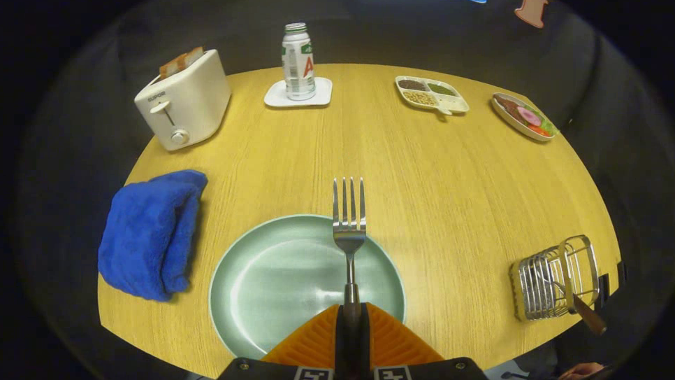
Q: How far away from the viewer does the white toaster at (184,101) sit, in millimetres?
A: 260
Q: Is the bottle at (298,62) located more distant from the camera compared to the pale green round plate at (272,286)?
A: yes
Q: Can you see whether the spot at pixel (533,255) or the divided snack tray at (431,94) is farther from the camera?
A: divided snack tray at (431,94)
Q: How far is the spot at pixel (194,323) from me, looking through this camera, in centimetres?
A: 17.7
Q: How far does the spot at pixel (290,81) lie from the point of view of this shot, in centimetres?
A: 38.4
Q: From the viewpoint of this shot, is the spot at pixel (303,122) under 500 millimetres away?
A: yes
